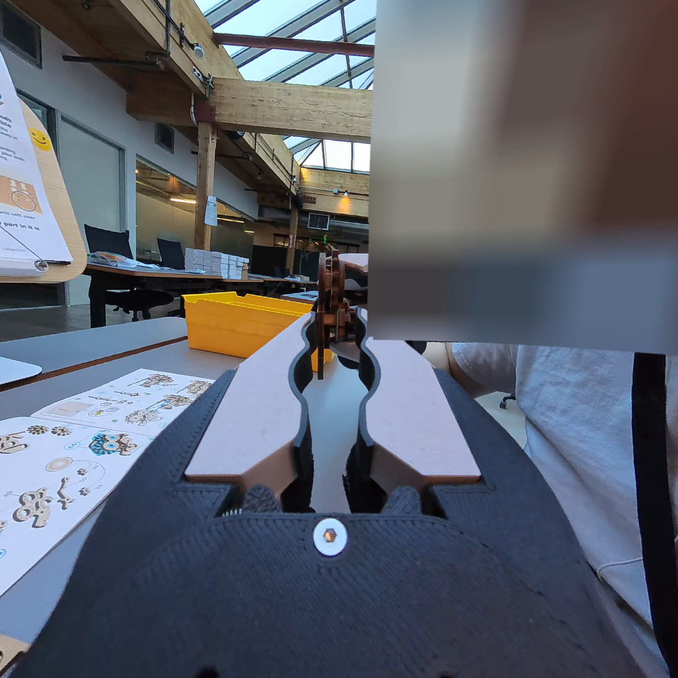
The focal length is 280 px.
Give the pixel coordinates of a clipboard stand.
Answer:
(62, 201)

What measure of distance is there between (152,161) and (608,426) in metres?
6.532

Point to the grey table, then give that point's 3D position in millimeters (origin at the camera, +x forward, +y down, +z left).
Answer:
[109, 341], at (527, 4, 424)

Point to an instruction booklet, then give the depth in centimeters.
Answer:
[84, 451], 23.5 centimeters

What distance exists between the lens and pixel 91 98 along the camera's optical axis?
377.1cm

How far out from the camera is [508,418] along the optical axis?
7.284ft

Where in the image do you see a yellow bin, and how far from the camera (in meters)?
[235, 323], 0.527 meters

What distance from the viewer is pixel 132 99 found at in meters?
4.209

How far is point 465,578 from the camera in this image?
1.78 inches

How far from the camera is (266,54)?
4829 mm

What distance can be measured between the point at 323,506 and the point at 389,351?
0.184 metres

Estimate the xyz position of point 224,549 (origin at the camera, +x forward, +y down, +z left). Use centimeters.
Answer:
(4.9, 3.6, 2.0)

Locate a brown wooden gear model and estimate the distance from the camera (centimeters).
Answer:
(330, 290), 13.8 centimeters

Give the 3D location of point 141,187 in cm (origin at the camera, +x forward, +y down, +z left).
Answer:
(489.6, -261.1, 339.5)

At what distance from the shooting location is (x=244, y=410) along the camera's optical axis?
8.0 cm

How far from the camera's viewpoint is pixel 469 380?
42.9 centimetres

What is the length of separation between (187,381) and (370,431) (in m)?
0.406

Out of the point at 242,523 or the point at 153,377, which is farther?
the point at 153,377

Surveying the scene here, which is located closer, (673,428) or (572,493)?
(673,428)

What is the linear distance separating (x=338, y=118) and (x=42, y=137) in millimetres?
4575

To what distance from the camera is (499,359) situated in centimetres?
37.3

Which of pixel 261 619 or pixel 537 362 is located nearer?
pixel 261 619
